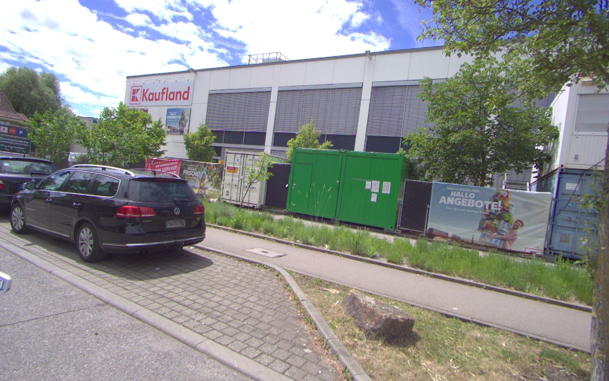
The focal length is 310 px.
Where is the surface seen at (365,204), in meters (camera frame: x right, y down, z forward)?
(2.39, 0.20, 12.45)

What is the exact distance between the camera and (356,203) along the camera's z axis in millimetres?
12651

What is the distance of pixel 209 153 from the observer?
21.7m

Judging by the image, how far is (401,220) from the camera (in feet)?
38.7

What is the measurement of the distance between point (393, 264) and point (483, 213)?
5901 mm

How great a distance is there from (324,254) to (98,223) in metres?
4.31

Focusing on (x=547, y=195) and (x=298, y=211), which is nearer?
(x=547, y=195)

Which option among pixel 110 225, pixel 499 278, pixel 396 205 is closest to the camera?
pixel 110 225

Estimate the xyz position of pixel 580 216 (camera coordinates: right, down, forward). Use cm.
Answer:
(820, 50, 934)

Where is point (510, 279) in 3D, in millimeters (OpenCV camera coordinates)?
(3769, 1418, 5754)

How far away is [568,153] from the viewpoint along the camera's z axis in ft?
31.2

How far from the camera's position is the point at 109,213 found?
183 inches

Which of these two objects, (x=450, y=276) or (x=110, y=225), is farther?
(x=450, y=276)

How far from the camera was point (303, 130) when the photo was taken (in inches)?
653

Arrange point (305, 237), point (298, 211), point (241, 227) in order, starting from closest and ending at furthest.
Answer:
point (305, 237) < point (241, 227) < point (298, 211)

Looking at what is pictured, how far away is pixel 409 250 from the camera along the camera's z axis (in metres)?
7.52

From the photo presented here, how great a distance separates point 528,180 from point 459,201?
9.81m

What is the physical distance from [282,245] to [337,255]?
53.4 inches

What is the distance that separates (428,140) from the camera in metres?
11.9

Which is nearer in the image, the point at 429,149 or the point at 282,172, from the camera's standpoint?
the point at 429,149

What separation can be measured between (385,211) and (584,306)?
7387mm

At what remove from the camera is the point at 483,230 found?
413 inches

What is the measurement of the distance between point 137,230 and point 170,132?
3047cm
